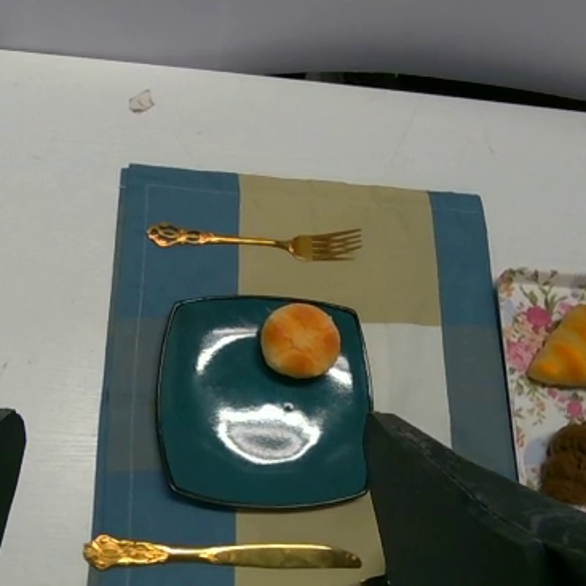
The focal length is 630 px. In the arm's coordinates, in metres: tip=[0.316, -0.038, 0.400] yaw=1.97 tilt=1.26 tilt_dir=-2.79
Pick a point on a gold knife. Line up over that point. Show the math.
Gold knife: at (106, 553)
Spot straight below the gripper: (140, 548)
Error right in the picture ~ -0.028 m
Error up in the picture ~ -0.004 m
Picture right, in the arm's axes = (cos(yaw), sin(yaw)) = (cos(1.97), sin(1.97)) = (-0.389, 0.921)
Picture up, in the arm's axes = (-sin(yaw), cos(yaw)) = (-0.921, -0.389)
Move = error right * picture right + error up * picture up = -0.028 * (-0.389, 0.921) + (-0.004) * (-0.921, -0.389) = (0.015, -0.024) m
New position = tip + move = (0.316, -0.038) + (0.015, -0.024) = (0.331, -0.062) m
Distance to move = sqrt(0.015**2 + (-0.024)**2) = 0.028 m
Lined up already (within 0.02 m)? 0.028 >= 0.02, so no
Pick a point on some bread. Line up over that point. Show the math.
Bread: at (300, 342)
Spot straight below the gripper: (140, 548)
Error right in the picture ~ 0.124 m
Error up in the picture ~ 0.164 m
Picture right, in the arm's axes = (cos(yaw), sin(yaw)) = (cos(1.97), sin(1.97)) = (-0.389, 0.921)
Picture up, in the arm's axes = (-sin(yaw), cos(yaw)) = (-0.921, -0.389)
Move = error right * picture right + error up * picture up = 0.124 * (-0.389, 0.921) + 0.164 * (-0.921, -0.389) = (-0.199, 0.050) m
New position = tip + move = (0.316, -0.038) + (-0.199, 0.050) = (0.117, 0.012) m
Distance to move = sqrt((-0.199)**2 + 0.050**2) = 0.205 m
Lined up already (within 0.02 m)? 0.205 >= 0.02, so no
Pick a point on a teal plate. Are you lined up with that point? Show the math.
Teal plate: at (251, 436)
Spot straight below the gripper: (140, 548)
Error right in the picture ~ 0.086 m
Error up in the picture ~ 0.088 m
Picture right, in the arm's axes = (cos(yaw), sin(yaw)) = (cos(1.97), sin(1.97)) = (-0.389, 0.921)
Picture up, in the arm's axes = (-sin(yaw), cos(yaw)) = (-0.921, -0.389)
Move = error right * picture right + error up * picture up = 0.086 * (-0.389, 0.921) + 0.088 * (-0.921, -0.389) = (-0.115, 0.045) m
New position = tip + move = (0.316, -0.038) + (-0.115, 0.045) = (0.201, 0.007) m
Distance to move = sqrt((-0.115)**2 + 0.045**2) = 0.123 m
Lined up (within 0.02 m)? 0.123 >= 0.02, so no
